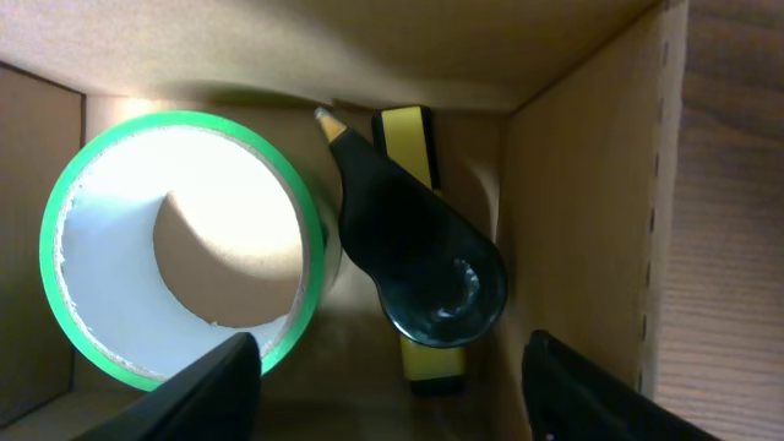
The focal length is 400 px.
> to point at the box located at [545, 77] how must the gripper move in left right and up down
Right 4.6 cm, then up 6.1 cm
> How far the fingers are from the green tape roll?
11.5 cm
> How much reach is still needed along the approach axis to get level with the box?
5.1 cm
